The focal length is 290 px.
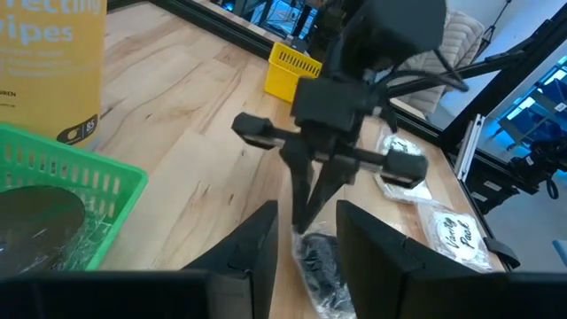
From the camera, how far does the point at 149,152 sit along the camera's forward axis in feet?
0.972

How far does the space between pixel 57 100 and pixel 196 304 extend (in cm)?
23.0

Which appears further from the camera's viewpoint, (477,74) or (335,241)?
(477,74)

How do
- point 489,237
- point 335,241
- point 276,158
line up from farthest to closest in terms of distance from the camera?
point 489,237, point 276,158, point 335,241

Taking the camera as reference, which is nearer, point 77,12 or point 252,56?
point 77,12

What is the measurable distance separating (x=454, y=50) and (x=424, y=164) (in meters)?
2.816

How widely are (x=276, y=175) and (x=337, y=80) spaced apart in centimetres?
14.0

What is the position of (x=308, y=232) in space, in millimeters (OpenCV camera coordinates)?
(24, 72, 294)

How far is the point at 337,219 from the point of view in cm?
10.2

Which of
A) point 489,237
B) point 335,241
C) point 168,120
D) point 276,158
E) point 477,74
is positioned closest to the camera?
point 335,241

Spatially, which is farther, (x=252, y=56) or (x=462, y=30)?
(x=462, y=30)

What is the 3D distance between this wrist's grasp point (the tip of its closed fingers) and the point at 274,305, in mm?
163

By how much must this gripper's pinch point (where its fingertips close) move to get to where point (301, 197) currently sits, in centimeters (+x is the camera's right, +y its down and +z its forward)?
(0.5, 1.3, 15.7)

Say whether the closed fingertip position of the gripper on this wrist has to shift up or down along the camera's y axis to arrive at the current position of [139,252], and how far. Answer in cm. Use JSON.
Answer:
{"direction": "down", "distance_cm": 5.1}

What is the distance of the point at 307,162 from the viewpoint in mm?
262

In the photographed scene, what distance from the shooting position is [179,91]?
395 mm

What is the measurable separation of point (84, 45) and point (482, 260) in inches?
19.29

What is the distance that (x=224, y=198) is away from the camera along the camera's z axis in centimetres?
29.5

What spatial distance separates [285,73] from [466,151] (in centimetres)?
42.4

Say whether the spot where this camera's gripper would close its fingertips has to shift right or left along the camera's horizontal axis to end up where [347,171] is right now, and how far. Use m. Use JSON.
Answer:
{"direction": "right", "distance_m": 0.045}

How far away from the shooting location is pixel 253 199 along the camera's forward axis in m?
0.311

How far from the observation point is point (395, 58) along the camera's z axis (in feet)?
0.734

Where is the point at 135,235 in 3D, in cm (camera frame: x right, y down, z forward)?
(-12.1, 5.9, 22.9)

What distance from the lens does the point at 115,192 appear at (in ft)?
0.686

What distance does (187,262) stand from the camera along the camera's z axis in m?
0.232

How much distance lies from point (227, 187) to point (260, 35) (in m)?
0.467

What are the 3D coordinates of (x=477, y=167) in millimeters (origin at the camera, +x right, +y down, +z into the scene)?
(464, 14, 686)
